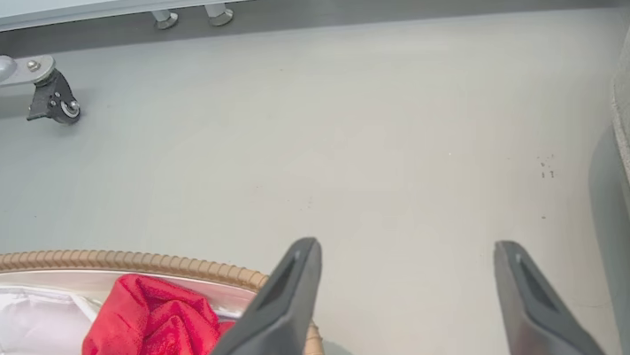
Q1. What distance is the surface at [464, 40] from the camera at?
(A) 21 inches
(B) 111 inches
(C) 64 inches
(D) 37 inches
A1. A

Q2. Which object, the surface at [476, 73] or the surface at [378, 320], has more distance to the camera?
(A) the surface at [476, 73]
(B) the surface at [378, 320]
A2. A

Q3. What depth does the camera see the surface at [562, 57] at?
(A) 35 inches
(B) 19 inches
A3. B

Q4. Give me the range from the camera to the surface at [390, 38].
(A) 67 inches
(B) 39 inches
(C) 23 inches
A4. C

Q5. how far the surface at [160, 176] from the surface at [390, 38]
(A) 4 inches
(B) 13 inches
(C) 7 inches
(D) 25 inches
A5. B

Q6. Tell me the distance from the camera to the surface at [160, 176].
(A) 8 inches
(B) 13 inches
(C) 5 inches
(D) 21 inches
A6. D

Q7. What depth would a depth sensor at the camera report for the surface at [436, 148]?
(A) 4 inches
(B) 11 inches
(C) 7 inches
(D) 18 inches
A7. D

